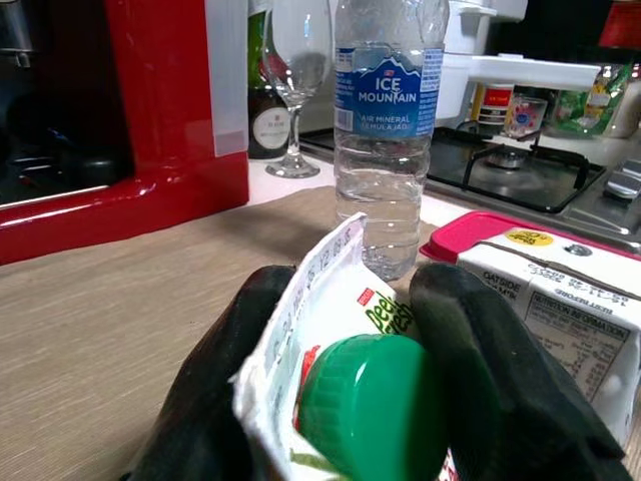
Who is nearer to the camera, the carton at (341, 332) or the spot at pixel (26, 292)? the carton at (341, 332)
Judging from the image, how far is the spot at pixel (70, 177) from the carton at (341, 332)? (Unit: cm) around 30 cm
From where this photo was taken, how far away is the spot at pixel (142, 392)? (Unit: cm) around 18 cm
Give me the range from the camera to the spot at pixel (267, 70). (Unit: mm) around 465 mm
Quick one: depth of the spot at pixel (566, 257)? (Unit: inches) around 5 in
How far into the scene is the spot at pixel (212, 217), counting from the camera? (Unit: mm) around 360 mm
